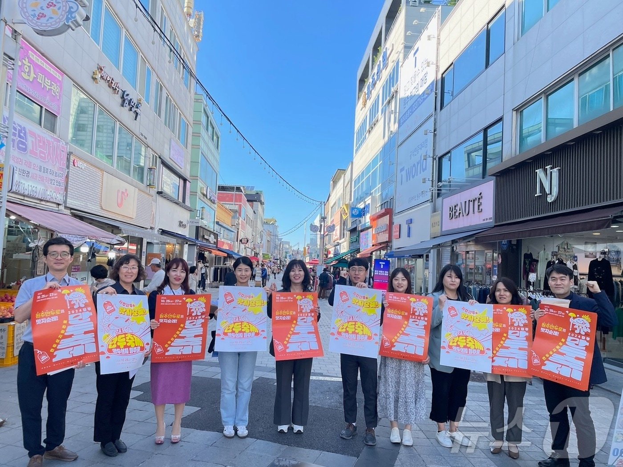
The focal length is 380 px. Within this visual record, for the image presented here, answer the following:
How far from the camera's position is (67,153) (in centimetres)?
1036

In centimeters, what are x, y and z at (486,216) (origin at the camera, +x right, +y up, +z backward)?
(558, 55, -1209)

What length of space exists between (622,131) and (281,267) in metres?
65.4

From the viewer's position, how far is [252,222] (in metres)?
77.8

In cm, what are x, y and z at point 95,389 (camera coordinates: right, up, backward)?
(-301, -219, -530)

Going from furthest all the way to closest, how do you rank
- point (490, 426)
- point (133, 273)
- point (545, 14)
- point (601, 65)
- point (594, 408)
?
point (545, 14), point (601, 65), point (594, 408), point (490, 426), point (133, 273)

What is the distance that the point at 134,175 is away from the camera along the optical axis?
15930 mm

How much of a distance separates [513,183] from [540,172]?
4.27 ft

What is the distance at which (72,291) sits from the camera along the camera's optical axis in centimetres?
332

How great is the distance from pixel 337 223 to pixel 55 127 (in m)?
42.0

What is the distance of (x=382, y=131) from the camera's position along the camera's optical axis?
27.4 m

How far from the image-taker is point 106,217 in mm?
13188

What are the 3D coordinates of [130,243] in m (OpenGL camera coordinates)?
(-7.75, -0.43, -16.27)

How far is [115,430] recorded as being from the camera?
3.51m

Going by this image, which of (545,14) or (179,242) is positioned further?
(179,242)

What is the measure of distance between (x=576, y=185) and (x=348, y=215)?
3214 cm

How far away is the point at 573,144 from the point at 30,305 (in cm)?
1003

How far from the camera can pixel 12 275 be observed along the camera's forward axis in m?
9.23

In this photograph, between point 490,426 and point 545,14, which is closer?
point 490,426

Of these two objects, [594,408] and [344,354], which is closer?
[344,354]

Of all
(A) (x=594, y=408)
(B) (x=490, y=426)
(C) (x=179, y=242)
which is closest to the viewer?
(B) (x=490, y=426)

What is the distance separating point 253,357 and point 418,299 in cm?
186

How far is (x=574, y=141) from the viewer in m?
8.27
